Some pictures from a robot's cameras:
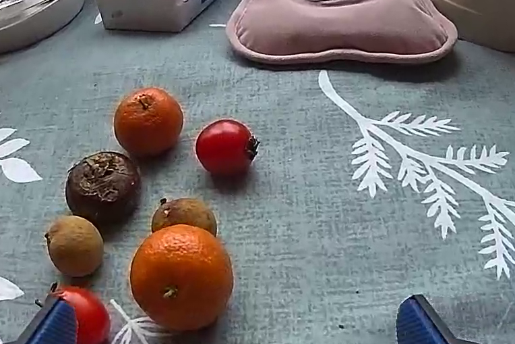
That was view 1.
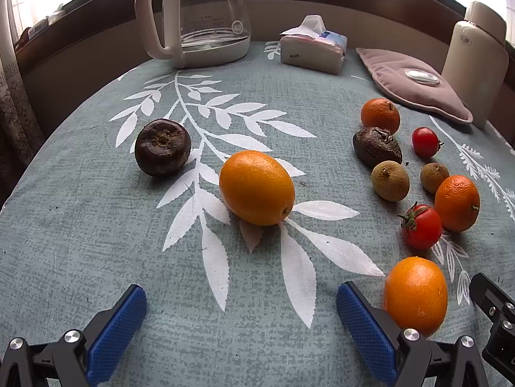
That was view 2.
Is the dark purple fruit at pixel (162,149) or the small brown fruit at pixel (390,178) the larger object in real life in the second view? The dark purple fruit.
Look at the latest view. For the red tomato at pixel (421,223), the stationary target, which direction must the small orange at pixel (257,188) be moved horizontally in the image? Right.
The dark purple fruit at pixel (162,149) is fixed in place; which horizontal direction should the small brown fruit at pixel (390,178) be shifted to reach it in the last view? Left.
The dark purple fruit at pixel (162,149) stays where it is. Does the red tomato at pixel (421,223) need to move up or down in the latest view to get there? Up.
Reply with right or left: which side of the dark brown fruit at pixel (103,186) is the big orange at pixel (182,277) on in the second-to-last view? Right.
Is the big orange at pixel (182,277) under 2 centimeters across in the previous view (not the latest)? No.
